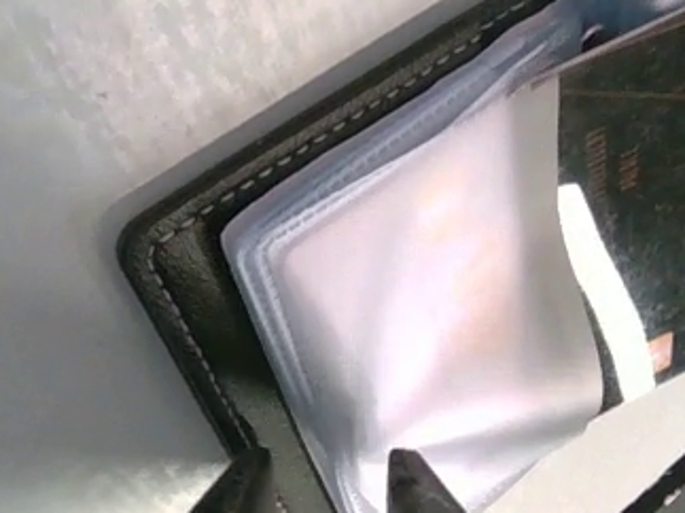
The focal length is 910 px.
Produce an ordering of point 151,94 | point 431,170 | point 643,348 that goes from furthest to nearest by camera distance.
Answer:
point 643,348, point 431,170, point 151,94

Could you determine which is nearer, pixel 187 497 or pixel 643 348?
pixel 187 497

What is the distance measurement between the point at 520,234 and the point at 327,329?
37 mm

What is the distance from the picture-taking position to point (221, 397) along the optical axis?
13.3 cm

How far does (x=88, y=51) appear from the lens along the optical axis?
10.2 cm

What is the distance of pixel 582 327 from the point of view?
0.545ft

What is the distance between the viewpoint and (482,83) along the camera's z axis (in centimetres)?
13.1

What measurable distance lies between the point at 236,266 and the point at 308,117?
22mm

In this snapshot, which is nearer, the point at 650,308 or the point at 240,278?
the point at 240,278

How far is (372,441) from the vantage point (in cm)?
15.2

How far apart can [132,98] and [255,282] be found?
0.093ft

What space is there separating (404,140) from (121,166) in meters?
0.038

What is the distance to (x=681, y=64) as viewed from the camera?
147 millimetres

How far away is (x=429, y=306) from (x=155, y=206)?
4.8cm

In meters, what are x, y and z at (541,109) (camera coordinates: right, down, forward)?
(0.029, -0.021, 0.137)

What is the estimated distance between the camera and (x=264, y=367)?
5.30 inches

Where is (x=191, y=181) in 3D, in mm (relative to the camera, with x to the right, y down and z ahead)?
(-19, -9, 119)

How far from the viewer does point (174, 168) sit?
0.382 ft

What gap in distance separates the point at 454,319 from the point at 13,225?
0.234 feet

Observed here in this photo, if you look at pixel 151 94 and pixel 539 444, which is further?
pixel 539 444

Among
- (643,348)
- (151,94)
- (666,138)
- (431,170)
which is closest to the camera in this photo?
(151,94)

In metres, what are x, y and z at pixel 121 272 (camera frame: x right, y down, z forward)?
(-0.029, 0.002, 0.119)

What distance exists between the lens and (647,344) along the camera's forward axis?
178 mm
